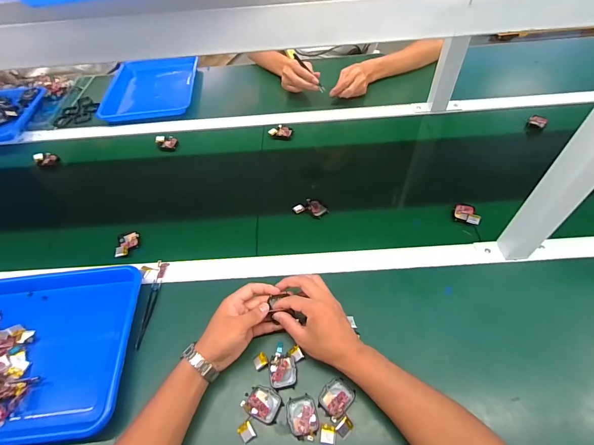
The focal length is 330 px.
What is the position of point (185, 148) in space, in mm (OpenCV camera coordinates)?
(-270, -180, 800)

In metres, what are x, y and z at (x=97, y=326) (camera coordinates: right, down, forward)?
(-0.312, 0.164, 0.516)

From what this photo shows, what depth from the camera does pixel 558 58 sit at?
0.86m

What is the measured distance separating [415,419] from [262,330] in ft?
0.75

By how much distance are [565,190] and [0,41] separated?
2.130 feet

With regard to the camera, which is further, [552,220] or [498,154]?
[498,154]

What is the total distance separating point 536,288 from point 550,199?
14.1 cm

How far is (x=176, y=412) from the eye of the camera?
1.335 feet

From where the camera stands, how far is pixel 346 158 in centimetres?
130.4

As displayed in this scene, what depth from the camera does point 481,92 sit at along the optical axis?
1086 millimetres

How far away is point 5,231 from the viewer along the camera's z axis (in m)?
0.73

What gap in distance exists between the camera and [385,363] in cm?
42.6

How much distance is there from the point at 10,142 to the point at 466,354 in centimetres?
108.9

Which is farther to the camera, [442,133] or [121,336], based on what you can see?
[442,133]

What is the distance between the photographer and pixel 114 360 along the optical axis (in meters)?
0.47

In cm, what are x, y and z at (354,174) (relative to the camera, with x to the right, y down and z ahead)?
(23.4, -19.3, 133.4)

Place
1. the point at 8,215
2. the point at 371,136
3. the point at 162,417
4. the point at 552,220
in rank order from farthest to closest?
the point at 371,136, the point at 8,215, the point at 552,220, the point at 162,417

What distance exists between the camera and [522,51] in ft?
3.07

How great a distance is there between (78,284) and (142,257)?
11.0 cm

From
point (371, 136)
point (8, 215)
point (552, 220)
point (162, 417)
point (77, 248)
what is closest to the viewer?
point (162, 417)

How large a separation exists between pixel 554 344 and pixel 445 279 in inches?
6.35

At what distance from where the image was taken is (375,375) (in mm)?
408

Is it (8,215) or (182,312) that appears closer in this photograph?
(182,312)
